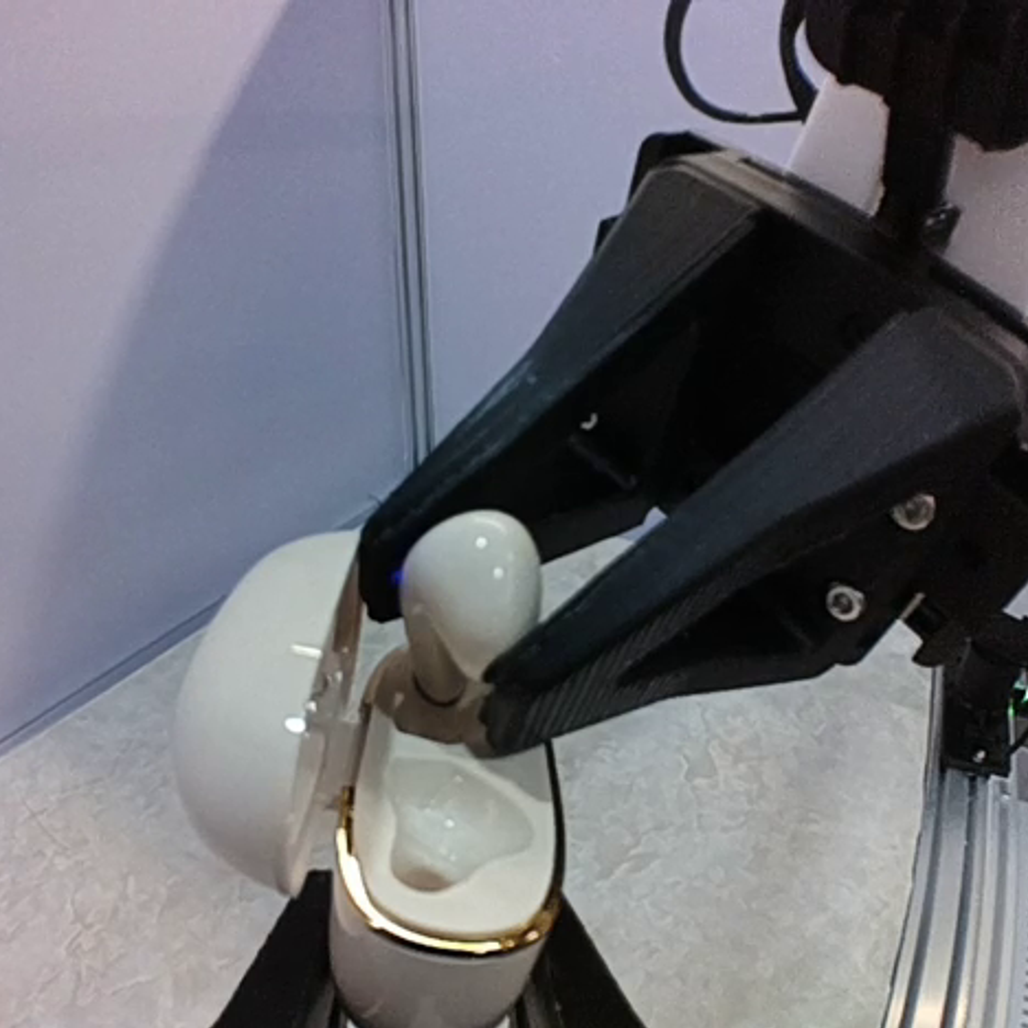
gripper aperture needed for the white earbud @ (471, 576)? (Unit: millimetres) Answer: 16 millimetres
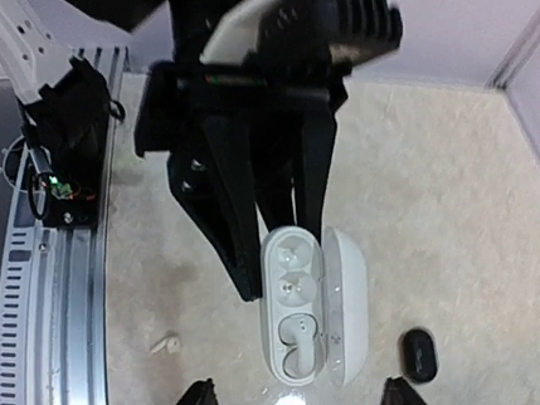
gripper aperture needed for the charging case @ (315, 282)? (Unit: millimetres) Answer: 41 millimetres
